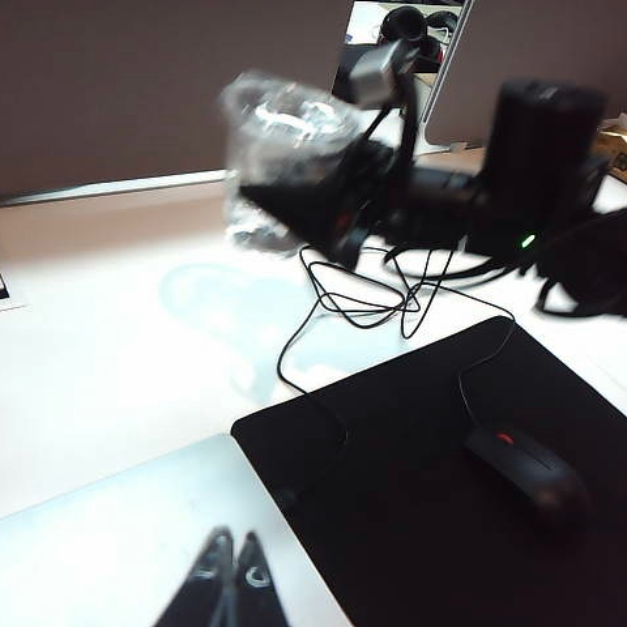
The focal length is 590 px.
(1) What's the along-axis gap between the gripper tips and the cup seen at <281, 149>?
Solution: 0.323 metres
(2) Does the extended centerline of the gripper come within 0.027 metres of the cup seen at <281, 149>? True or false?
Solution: true
